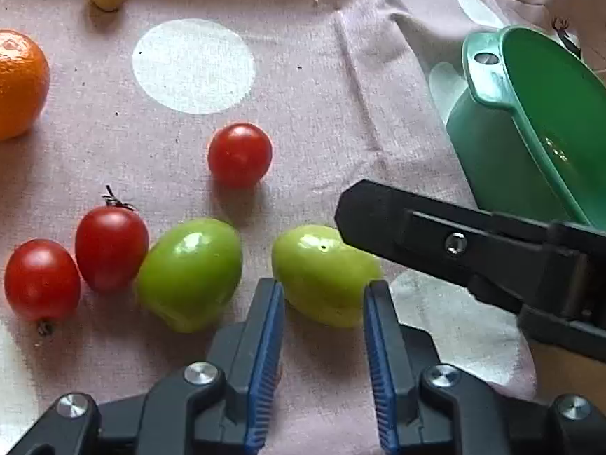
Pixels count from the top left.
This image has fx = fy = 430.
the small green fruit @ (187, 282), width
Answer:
The width of the small green fruit @ (187, 282) is 31 mm.
